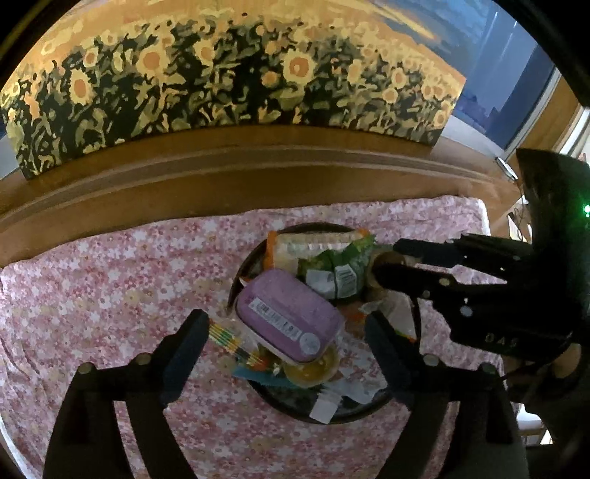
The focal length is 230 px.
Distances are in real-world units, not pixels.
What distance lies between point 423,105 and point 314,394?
1.027 ft

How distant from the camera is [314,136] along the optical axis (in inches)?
7.18

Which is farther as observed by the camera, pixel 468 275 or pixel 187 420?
pixel 468 275

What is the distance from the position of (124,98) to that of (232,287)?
17.4 cm

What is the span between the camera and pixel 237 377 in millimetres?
148

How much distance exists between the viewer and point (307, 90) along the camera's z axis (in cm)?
15.4

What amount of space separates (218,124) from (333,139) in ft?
0.337

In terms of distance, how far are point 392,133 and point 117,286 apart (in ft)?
1.046

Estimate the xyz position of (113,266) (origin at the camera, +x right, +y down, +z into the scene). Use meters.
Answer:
(-0.148, 0.013, 0.153)

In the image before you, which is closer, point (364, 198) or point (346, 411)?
point (346, 411)

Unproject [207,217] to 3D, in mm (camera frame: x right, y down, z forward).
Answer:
(-66, -28, 182)

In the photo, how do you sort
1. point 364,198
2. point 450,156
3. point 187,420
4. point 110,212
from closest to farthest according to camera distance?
point 187,420, point 110,212, point 364,198, point 450,156

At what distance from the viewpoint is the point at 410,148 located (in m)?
0.221

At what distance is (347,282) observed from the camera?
0.144m

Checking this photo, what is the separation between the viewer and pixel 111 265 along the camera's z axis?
15.3 centimetres

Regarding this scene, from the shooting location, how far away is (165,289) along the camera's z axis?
0.162m

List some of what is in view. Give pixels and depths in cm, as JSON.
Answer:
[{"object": "pink floral cloth", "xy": [111, 280], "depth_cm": 14.9}, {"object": "purple tin", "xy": [288, 315], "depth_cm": 12.2}, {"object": "green packet", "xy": [337, 273], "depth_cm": 14.3}, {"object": "sunflower painting", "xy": [229, 73], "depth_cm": 12.5}, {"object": "wooden ledge", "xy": [221, 172], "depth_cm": 15.6}, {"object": "orange-ended cracker pack", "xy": [313, 244], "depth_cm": 18.1}]

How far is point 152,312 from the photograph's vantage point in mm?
153
